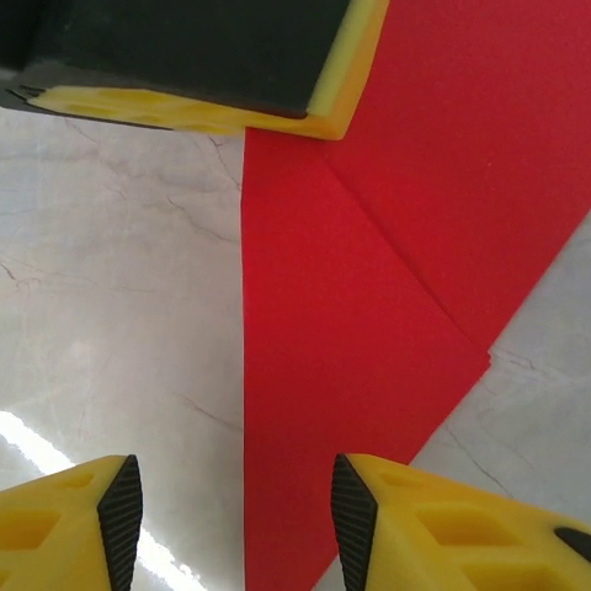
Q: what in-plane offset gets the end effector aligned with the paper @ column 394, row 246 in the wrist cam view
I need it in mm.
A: right: 42 / up: 28
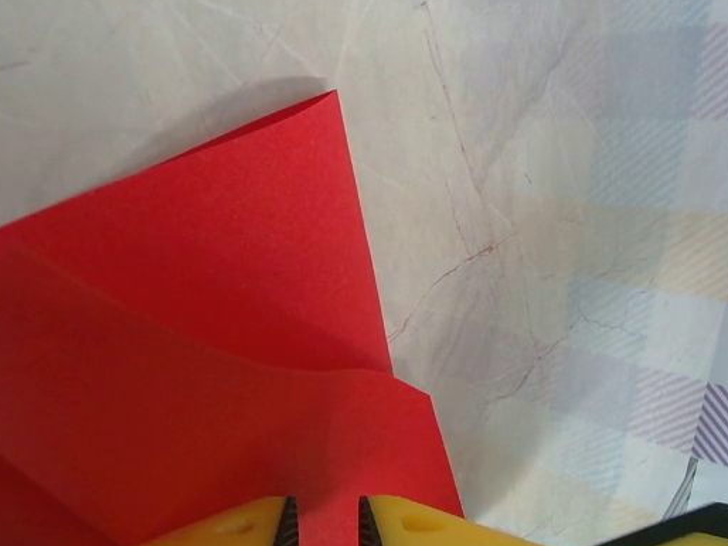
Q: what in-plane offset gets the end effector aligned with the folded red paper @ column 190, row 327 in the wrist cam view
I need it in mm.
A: left: 18 / up: 39
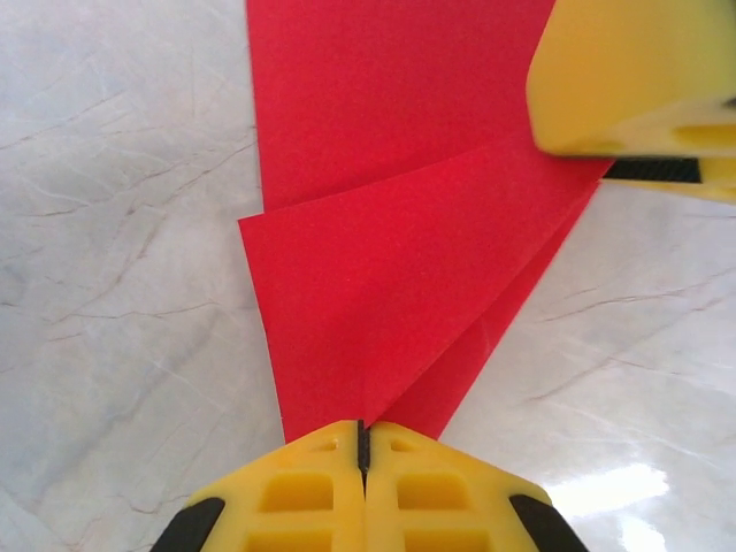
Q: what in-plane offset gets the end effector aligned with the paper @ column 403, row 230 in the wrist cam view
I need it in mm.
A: right: 9 / up: 34
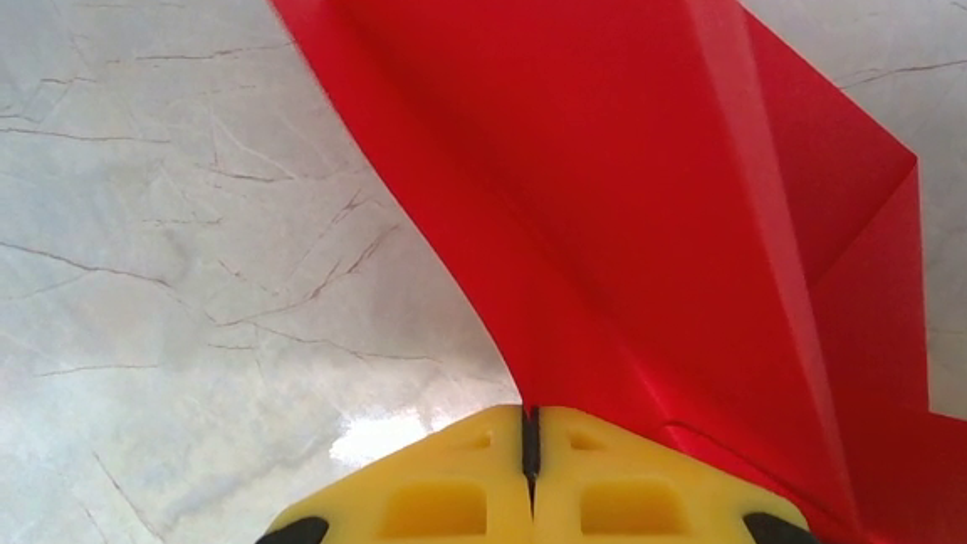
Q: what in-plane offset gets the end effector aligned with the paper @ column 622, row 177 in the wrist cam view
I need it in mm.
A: right: 15 / up: 27
